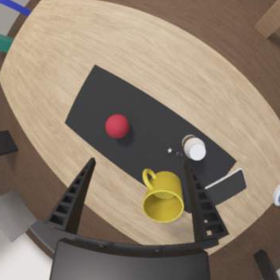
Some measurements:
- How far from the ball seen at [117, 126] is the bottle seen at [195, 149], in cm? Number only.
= 17.0
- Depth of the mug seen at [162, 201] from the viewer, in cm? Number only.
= 33.6
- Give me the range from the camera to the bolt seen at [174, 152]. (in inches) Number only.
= 12.5
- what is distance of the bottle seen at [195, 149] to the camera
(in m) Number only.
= 0.228
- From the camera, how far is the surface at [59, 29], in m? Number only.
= 0.351
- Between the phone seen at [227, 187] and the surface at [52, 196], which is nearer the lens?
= phone seen at [227, 187]
